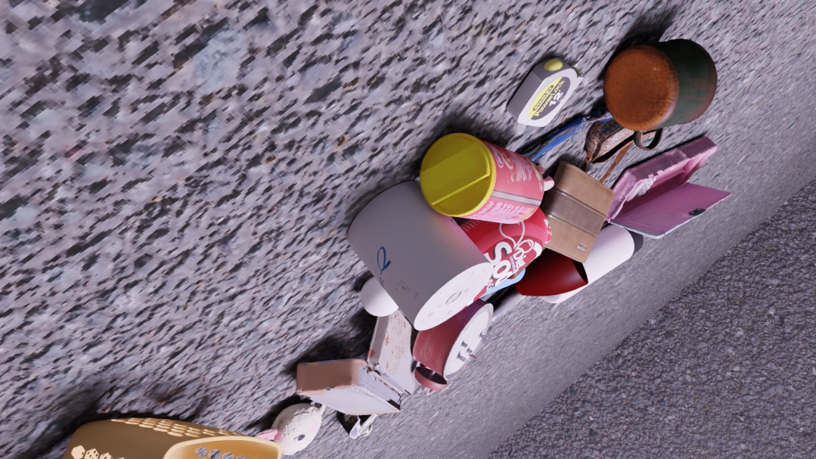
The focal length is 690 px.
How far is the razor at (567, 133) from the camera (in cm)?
70.9
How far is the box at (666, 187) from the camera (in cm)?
105.3
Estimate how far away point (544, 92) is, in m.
0.598
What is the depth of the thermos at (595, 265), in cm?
111.1
